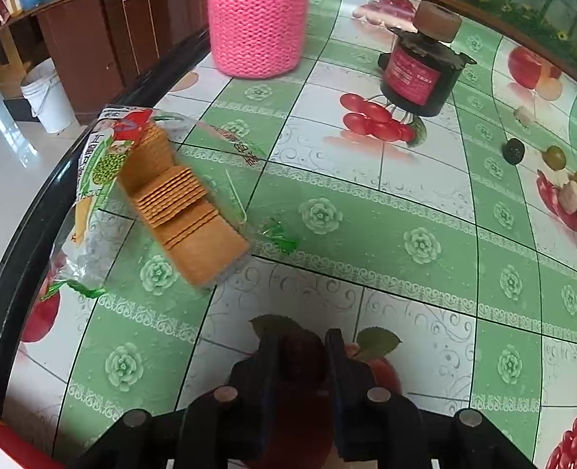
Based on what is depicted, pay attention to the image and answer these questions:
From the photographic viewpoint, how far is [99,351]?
0.115m

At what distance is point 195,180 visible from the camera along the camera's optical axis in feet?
0.468

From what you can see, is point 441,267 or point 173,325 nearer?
point 173,325

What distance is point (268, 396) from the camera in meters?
0.074

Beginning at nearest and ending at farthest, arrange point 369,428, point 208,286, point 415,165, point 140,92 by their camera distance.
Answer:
point 369,428
point 208,286
point 415,165
point 140,92

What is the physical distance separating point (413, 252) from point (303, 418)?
0.100 m

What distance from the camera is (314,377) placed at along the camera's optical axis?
118 millimetres

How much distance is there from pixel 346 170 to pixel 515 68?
29.7cm

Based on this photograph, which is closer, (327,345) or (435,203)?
(327,345)

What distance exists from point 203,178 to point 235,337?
9.0 centimetres

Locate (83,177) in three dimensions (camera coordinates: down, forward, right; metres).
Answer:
(-0.027, 0.113, -0.093)

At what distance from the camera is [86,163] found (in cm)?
11.8

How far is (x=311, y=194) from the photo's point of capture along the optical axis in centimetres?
16.6

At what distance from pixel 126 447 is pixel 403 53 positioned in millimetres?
260

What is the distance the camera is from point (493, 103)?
0.254 m

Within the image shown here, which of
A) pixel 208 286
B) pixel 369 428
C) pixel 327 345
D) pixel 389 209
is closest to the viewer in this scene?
pixel 369 428

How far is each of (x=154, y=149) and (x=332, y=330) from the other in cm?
12.1

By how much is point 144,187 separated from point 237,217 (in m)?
0.050

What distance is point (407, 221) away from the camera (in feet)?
0.530

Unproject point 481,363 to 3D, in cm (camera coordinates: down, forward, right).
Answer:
(6.5, 12.2, 10.0)

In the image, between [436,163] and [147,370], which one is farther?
[436,163]

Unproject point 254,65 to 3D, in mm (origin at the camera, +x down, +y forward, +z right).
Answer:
(-130, 207, -27)

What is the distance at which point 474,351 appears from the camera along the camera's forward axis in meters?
0.126
